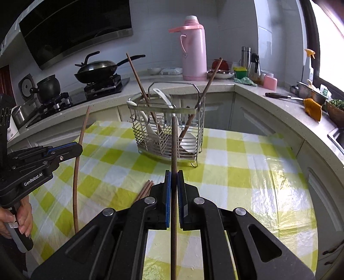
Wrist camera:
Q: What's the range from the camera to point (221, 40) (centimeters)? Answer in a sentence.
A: The distance between the lens and point (221, 40) is 84.5 cm.
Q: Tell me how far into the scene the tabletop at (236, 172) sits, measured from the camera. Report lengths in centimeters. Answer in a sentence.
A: In camera coordinates, the tabletop at (236, 172) has a depth of 27.6 cm.
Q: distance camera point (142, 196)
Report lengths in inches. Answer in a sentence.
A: Seen from the camera, point (142, 196) lies at a depth of 9.5 in.
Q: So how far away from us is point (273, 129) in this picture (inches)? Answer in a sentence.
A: Point (273, 129) is at a depth of 16.1 in.
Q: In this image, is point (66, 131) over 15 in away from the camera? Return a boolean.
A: true
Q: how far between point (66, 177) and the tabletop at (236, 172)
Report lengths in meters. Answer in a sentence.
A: Measured in 3D, the distance from point (66, 177) to the tabletop at (236, 172) is 0.461 m.
